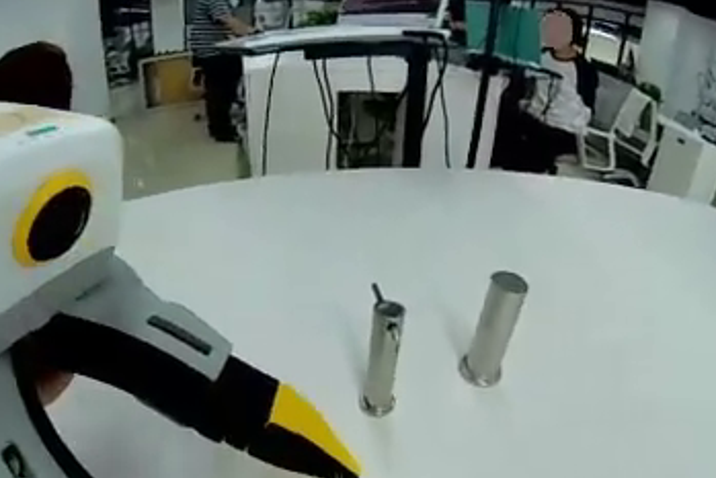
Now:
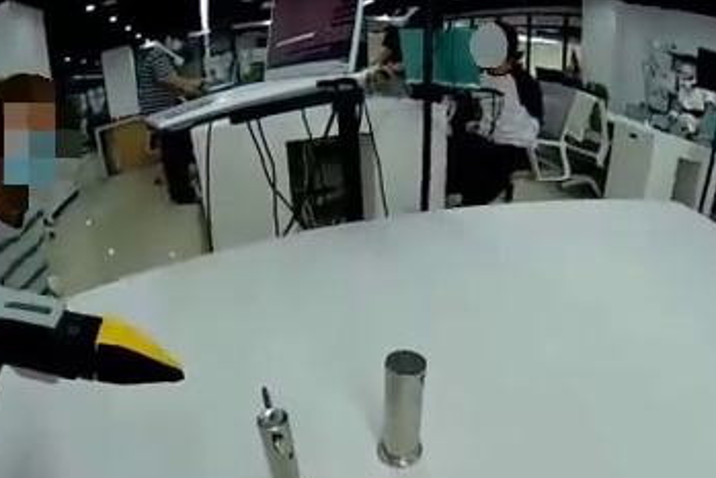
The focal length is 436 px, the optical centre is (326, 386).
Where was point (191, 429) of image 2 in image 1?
[267, 328]
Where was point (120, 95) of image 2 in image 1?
[166, 31]
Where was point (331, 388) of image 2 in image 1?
[409, 308]
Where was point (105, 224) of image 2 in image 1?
[141, 152]
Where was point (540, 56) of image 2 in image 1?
[597, 48]
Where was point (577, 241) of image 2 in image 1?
[630, 222]
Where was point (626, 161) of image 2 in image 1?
[671, 164]
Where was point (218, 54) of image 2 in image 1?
[271, 1]
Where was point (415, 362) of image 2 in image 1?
[517, 283]
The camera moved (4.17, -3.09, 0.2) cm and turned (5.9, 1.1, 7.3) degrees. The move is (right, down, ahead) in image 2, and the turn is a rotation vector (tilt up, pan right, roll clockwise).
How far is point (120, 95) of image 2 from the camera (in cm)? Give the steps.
Same point in image 1: (166, 31)
Lens distortion: too large to triangulate
Depth by eye ≈ 368.2 cm
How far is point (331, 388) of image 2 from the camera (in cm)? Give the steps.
Same point in image 1: (409, 308)
Lens distortion: small
Without the rotation = (409, 308) rotated by (-5.9, -1.1, -7.3) degrees = (392, 345)
Shift in x = 392 - 331 = 61 px
Pixels from centre = 392 - 326 = 66 px
Depth = (focal length · move right - pixels from centre · move ahead) / shift = (436 · 4.17 - 66 · 0.2) / 61 = (1818.12 - 13.2) / 61 = 1804.92 / 61 = 29.6 cm
